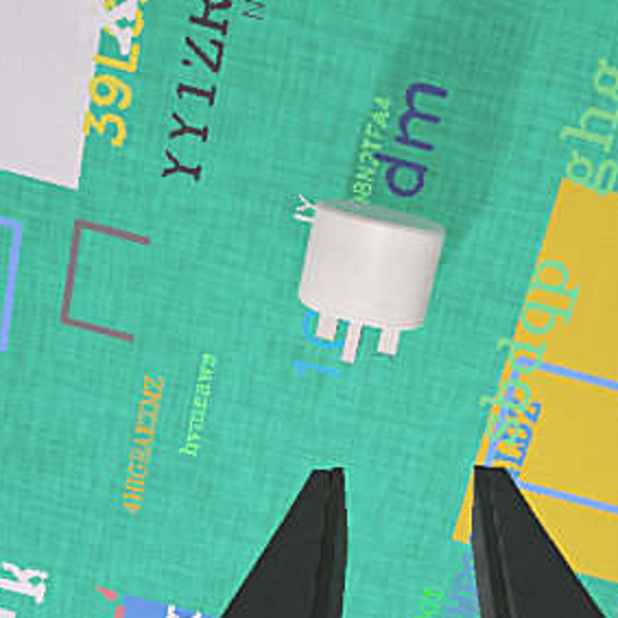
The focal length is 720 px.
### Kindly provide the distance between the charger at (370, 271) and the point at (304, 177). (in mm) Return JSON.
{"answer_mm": 57}

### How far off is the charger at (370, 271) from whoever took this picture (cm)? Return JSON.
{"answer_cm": 22}

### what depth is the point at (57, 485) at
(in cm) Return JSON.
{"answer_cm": 30}

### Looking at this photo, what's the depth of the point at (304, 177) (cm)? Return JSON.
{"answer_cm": 26}

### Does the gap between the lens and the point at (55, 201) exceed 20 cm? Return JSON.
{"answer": true}

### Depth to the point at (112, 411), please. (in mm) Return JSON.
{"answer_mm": 292}

